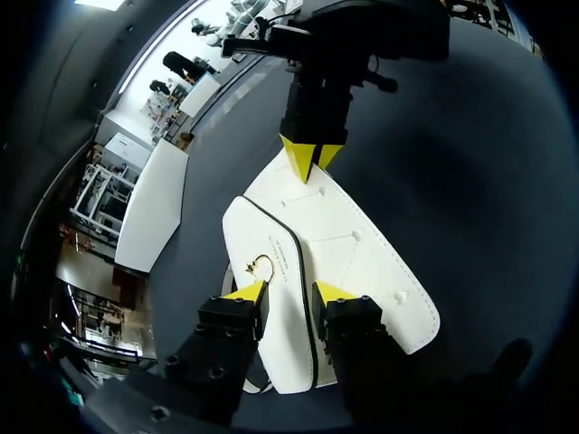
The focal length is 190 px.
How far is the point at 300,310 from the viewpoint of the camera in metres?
0.123

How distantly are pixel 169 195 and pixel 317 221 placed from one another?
1.621 ft

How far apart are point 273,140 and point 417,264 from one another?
292 millimetres

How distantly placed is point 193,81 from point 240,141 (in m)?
4.959

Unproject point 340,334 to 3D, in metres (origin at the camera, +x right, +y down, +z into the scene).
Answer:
(0.022, 0.051, 0.069)

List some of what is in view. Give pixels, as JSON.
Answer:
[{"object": "gold ring clasp", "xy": [263, 264]}]

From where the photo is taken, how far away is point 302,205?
0.516 ft

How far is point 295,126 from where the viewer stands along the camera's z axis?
0.432 feet

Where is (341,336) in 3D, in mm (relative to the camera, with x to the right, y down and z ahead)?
(22, 51, 67)

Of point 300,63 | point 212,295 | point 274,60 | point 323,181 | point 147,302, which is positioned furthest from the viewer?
point 147,302

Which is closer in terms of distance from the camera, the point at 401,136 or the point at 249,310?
the point at 249,310

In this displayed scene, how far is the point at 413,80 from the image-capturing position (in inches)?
7.25

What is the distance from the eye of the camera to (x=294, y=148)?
143 millimetres

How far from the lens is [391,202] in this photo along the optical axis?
16.2 cm

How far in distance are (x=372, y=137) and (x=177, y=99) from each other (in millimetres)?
5680

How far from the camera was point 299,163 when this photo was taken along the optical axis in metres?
0.152

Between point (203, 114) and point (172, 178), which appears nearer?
point (172, 178)

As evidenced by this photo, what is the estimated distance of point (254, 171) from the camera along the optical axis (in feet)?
1.042
